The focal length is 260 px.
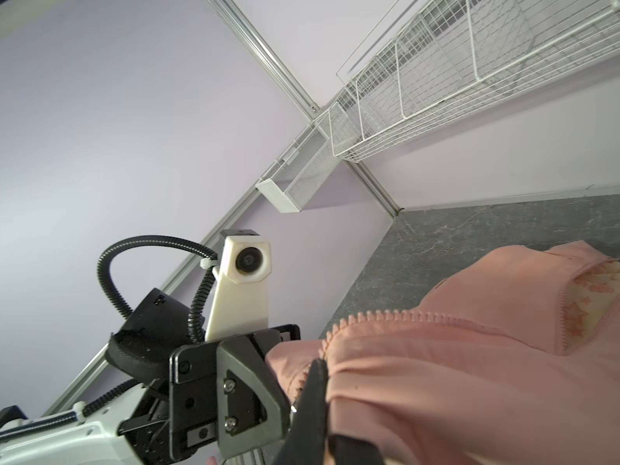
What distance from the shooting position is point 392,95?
56.0 cm

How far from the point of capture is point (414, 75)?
0.494 meters

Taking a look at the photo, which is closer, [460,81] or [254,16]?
[460,81]

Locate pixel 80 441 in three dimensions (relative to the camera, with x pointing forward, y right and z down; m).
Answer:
(0.257, -0.206, 0.176)

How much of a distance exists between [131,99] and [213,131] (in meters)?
0.181

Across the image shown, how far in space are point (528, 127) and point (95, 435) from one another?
0.702 meters

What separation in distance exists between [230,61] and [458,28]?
22.19 inches

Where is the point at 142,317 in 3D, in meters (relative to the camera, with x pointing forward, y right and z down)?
(0.242, -0.146, 0.069)

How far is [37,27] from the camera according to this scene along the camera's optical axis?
0.570 m

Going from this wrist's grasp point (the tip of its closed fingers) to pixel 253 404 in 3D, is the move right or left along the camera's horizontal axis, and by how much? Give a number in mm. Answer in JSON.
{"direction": "left", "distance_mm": 43}

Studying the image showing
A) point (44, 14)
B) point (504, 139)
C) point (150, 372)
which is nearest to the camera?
point (150, 372)

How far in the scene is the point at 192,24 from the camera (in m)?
0.674

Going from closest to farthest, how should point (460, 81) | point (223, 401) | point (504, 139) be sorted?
point (223, 401) → point (460, 81) → point (504, 139)

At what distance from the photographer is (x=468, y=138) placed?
20.83 inches

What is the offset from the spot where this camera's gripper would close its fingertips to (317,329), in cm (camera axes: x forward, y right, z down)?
(70.7, 2.2, 22.6)

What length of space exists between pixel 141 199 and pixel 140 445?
52.1 centimetres

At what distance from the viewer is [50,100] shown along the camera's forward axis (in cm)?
57.8

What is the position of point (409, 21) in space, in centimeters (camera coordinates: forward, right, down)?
(40.1, 16.3, -32.0)

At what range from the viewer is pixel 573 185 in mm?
451

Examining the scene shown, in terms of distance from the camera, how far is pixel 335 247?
837mm

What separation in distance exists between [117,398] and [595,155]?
72.6cm

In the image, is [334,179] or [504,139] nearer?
[504,139]

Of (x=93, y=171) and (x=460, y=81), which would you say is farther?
(x=93, y=171)

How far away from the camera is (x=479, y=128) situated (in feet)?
1.628

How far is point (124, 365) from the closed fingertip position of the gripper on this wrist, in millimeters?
208

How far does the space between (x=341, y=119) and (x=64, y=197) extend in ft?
2.073

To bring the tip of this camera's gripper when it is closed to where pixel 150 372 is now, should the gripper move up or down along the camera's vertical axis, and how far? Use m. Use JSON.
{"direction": "down", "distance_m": 0.057}
